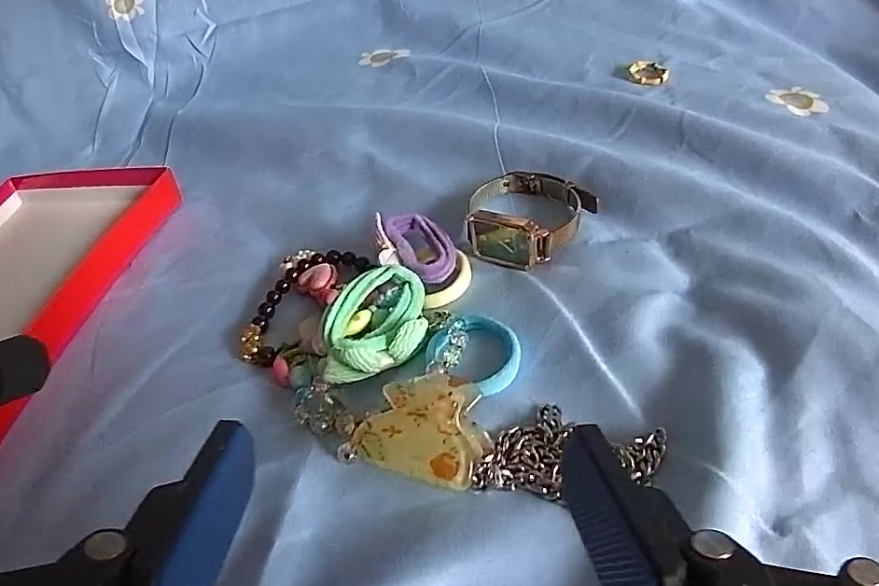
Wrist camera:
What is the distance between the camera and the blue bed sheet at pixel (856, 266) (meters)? 0.194 meters
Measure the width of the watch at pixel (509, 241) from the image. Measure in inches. 2.0 inches
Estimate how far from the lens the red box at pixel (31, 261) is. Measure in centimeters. 36.6 centimeters
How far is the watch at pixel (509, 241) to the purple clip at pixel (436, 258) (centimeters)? 3.4 centimeters
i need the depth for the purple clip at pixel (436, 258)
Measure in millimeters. 258 millimeters
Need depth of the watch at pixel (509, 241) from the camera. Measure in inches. 10.0 inches
